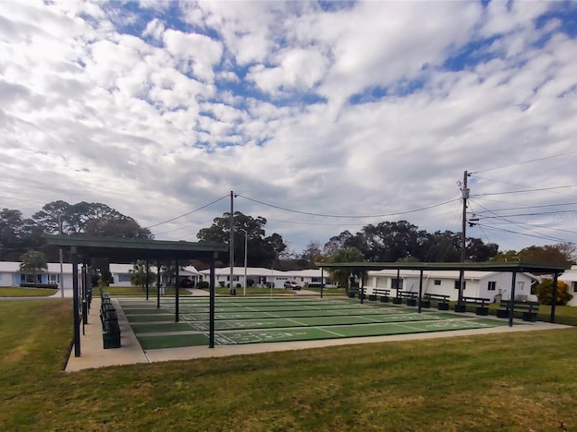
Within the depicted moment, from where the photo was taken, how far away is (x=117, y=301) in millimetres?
23608

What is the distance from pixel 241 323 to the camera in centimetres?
1475

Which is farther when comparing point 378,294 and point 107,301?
point 378,294

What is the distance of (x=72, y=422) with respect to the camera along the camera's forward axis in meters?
5.10

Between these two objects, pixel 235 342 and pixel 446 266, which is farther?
pixel 446 266

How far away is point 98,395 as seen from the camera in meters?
6.09

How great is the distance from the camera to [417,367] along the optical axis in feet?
26.2

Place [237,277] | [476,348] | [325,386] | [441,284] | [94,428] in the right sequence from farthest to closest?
[237,277] → [441,284] → [476,348] → [325,386] → [94,428]

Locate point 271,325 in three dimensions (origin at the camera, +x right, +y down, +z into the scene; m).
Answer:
(-0.66, 4.24, 14.36)

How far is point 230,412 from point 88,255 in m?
10.9

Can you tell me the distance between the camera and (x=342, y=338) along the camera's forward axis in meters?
11.9

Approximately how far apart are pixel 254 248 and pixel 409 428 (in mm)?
61862

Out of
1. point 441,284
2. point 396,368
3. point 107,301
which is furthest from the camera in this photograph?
point 441,284

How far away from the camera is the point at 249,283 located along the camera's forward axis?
51659mm

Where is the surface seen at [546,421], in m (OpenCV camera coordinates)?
(3.77, 3.01, 5.41)

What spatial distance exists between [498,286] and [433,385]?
99.2 feet

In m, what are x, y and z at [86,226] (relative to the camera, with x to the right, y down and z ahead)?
(-37.76, 2.05, 69.91)

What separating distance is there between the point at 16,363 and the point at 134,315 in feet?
30.6

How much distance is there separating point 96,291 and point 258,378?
33.7 m

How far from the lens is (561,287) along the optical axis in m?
28.8

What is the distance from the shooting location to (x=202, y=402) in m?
5.82

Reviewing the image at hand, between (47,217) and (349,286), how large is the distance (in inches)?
2631

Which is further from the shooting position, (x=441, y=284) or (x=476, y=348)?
(x=441, y=284)
